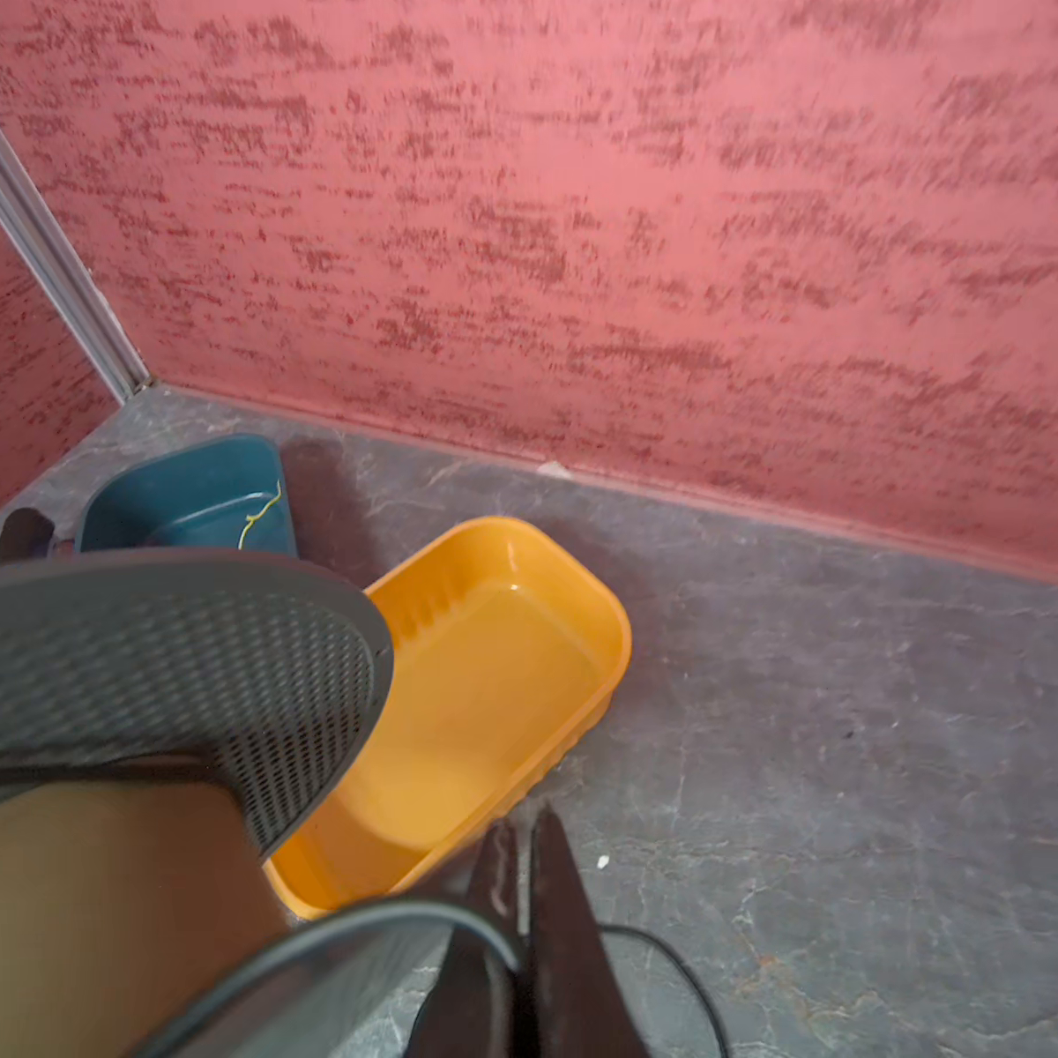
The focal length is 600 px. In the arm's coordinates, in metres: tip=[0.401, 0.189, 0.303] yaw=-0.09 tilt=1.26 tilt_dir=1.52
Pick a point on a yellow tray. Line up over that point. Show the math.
Yellow tray: pixel (510, 626)
Where the gripper would land: (572, 1057)
Gap right in the picture ~ -0.029 m
Gap up in the picture ~ 0.234 m
Picture right, in the arm's axes = (cos(yaw), sin(yaw)) = (cos(-0.09), sin(-0.09)) = (0.996, -0.090)
Picture up, in the arm's axes = (-sin(yaw), cos(yaw)) = (0.090, 0.996)
Move = gap right * picture right + gap up * picture up = -0.029 * (0.996, -0.090) + 0.234 * (0.090, 0.996) = (-0.008, 0.236) m
Target = tip + move = (0.401, 0.189) + (-0.008, 0.236) = (0.393, 0.425) m
Length of the move = sqrt((-0.008)**2 + 0.236**2) = 0.236 m
Already lined up (within 0.02 m)? 0.236 >= 0.02, so no
